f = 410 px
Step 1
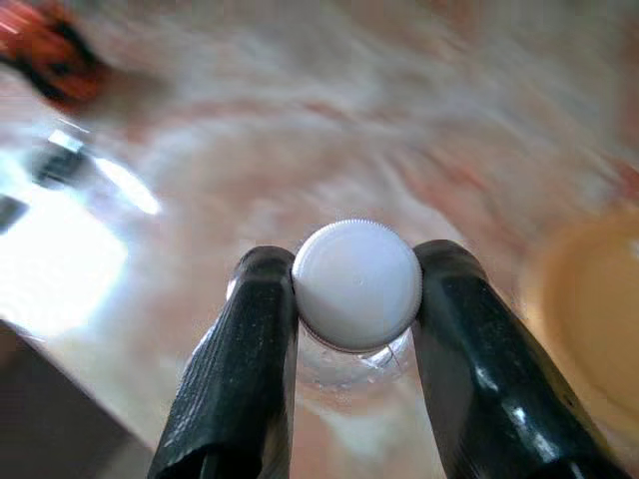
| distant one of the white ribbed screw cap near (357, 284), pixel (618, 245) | Pixel (618, 245) |
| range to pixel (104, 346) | 29.8 cm |
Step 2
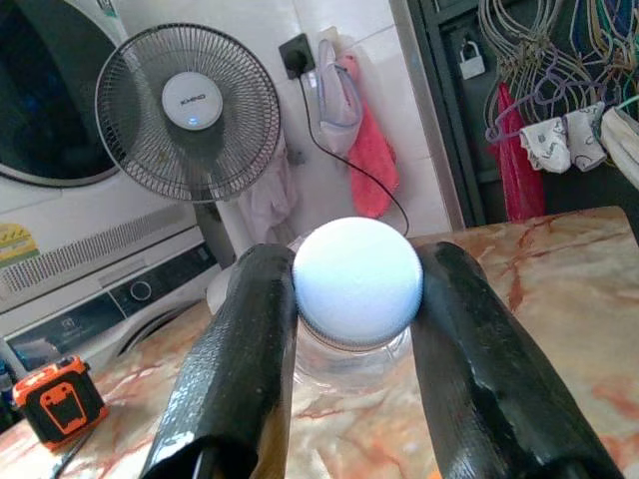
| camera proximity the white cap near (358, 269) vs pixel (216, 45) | The white cap near (358, 269) |
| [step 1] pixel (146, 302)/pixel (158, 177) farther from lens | Pixel (158, 177) |
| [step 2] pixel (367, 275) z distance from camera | 8.6 cm |
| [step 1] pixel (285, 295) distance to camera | 7.8 cm |
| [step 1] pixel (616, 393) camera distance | 18.2 cm |
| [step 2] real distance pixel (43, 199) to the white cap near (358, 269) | 101.1 cm |
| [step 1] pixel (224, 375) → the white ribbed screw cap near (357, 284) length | 3.6 cm |
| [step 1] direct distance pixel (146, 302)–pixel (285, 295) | 27.0 cm |
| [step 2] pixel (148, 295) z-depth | 101.0 cm |
